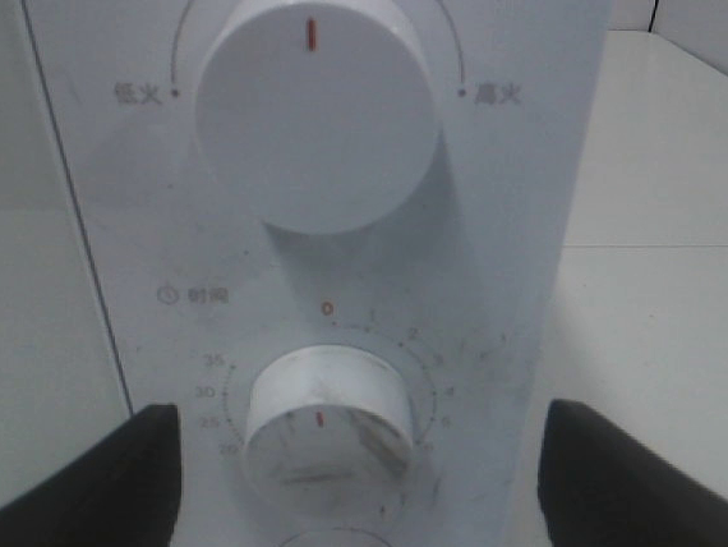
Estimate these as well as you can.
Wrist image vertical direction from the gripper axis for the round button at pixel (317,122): up
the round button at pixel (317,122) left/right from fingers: 0.3 inches left
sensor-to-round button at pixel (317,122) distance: 3.7 inches
